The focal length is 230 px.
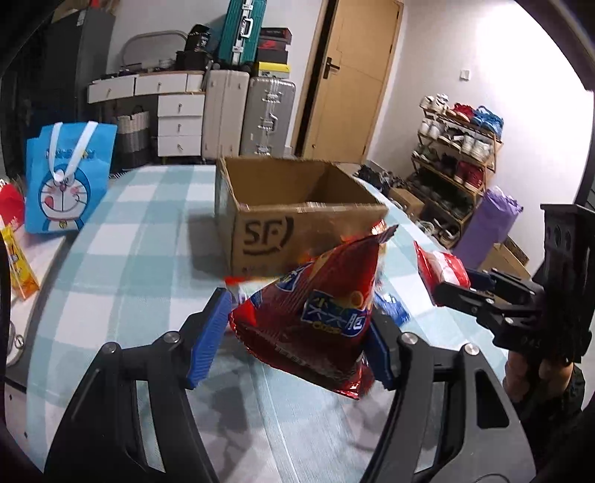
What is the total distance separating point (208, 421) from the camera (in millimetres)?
189

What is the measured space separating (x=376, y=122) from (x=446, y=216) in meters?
1.990

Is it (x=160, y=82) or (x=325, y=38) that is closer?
(x=160, y=82)

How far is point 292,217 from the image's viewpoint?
1.096 feet

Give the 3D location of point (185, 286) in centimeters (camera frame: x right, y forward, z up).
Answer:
(-17.7, 34.9, -8.9)

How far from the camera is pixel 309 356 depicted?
10.1 cm

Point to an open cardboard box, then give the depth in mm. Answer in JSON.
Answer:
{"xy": [297, 230], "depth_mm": 353}

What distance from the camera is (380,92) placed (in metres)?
2.816

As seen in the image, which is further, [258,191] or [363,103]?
[363,103]

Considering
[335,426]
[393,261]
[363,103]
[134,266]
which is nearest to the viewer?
[335,426]

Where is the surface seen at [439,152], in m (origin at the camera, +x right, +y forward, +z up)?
(1.692, 2.092, 0.927)

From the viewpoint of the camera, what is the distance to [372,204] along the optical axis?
0.434m

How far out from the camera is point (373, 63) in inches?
97.93

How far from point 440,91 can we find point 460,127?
661mm

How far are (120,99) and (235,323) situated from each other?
2916mm

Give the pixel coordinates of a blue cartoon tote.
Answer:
[63, 178]

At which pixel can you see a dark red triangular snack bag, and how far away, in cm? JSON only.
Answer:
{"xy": [316, 315], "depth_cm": 9.5}

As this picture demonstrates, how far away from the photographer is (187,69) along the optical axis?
170.9 centimetres

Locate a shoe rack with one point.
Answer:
[460, 156]

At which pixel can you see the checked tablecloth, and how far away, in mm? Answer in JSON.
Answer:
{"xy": [130, 260], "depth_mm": 359}

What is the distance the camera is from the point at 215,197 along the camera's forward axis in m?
0.479

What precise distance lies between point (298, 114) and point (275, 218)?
9.715 ft
